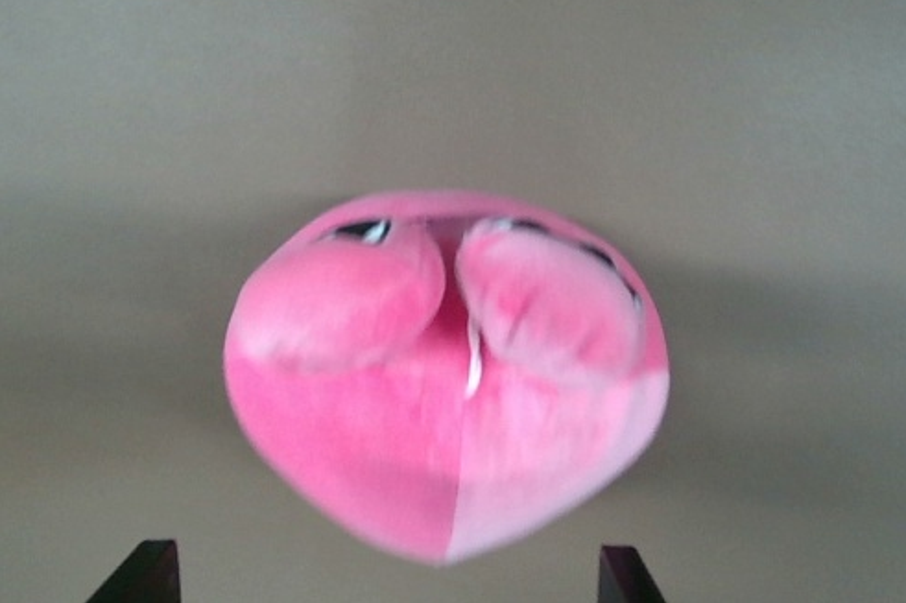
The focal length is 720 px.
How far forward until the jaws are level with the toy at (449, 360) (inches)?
2.1 inches
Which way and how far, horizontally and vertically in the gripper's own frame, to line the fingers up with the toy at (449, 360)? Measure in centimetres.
right by 1.3 centimetres; up by 3.7 centimetres
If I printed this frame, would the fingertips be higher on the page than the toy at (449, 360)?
no
